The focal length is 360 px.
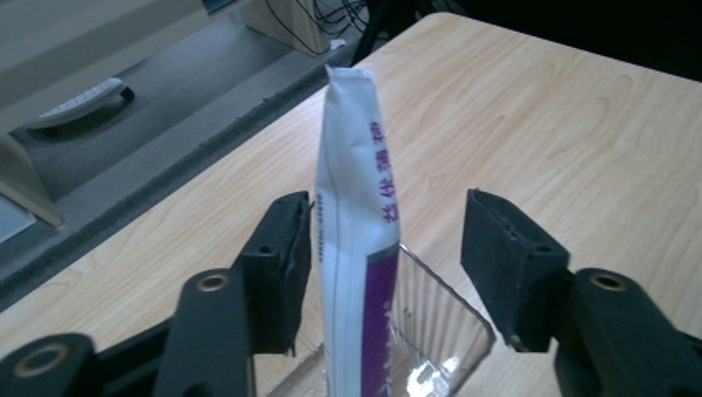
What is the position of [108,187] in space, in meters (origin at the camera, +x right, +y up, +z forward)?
(-0.866, 0.040, 1.271)

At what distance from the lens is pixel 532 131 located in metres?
0.319

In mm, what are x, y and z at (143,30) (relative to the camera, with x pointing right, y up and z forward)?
(-640, 518, 1096)

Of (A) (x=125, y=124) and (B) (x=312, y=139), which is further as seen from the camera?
(A) (x=125, y=124)

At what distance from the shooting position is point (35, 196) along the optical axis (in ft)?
3.922

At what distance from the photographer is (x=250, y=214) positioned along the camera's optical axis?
0.311 meters

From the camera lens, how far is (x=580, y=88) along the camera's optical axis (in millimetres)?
343

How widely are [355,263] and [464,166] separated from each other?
0.811ft

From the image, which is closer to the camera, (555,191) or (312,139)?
(555,191)

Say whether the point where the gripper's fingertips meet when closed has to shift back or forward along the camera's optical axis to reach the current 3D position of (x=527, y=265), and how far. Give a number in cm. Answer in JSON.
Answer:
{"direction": "back", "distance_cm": 4.4}

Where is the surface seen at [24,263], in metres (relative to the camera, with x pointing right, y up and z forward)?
(-1.013, -0.202, 1.104)

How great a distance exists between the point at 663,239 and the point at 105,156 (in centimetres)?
164.7

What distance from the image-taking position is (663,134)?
29.5cm

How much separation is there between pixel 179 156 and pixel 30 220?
1.600ft

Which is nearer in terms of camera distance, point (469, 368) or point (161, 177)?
point (469, 368)

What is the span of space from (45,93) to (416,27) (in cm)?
110.1

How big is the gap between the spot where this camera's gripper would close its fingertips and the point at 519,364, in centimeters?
16.0

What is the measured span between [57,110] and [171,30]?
0.682m

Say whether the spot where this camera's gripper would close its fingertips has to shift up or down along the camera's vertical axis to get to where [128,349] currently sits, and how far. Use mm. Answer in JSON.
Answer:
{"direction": "down", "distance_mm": 18}

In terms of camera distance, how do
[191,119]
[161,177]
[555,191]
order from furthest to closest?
[191,119], [161,177], [555,191]

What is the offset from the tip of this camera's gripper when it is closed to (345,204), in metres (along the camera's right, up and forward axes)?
(-0.011, 0.006, -0.031)

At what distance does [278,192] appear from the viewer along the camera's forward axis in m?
0.322

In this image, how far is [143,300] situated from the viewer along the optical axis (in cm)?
27.6

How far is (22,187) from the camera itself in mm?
1155

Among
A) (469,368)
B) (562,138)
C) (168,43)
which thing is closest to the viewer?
(469,368)

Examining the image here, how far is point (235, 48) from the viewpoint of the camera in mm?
1735

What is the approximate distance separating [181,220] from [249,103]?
1.227 meters
